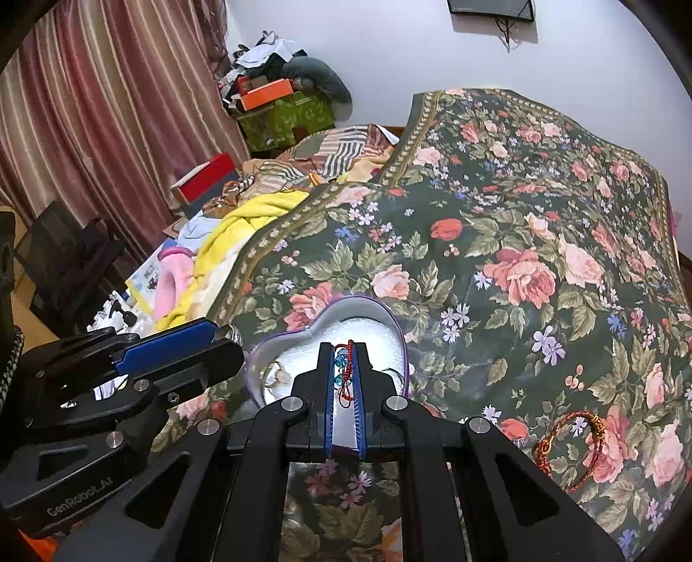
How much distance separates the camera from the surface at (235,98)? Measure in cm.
Approx. 122.7 centimeters.
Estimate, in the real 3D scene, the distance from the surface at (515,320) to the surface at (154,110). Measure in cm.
Approx. 189.9 centimeters.
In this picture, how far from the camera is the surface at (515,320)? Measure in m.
Approx. 0.151 meters.
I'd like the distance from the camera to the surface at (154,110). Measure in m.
Approx. 1.079 meters.
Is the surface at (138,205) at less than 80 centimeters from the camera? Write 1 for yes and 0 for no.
0
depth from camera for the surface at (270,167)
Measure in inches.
Approx. 33.0 inches.
